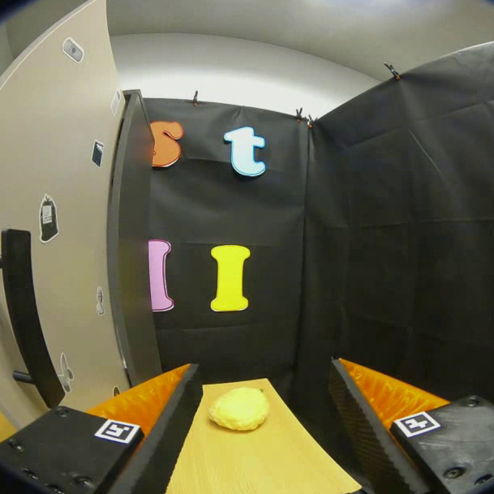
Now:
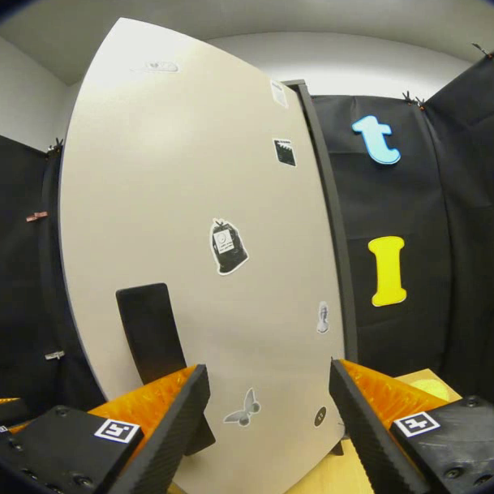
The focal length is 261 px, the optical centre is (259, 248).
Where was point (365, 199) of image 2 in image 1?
[218, 207]
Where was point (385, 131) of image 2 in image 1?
[258, 143]
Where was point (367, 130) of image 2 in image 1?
[239, 140]
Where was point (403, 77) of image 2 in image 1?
[305, 92]
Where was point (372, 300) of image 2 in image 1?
[211, 304]
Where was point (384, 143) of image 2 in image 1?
[252, 156]
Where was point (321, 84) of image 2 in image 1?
[213, 91]
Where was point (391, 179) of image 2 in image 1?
[251, 191]
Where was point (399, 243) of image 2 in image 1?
[244, 253]
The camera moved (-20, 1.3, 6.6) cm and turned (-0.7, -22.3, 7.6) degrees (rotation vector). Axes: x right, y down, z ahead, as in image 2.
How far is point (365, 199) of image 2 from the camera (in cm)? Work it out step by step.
Match in image 1: (218, 207)
Lens distortion: too large to triangulate
Estimated depth ≈ 89.3 cm
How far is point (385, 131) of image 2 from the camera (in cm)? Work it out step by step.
Match in image 1: (258, 143)
Lens distortion: too large to triangulate
Estimated depth ≈ 89.0 cm
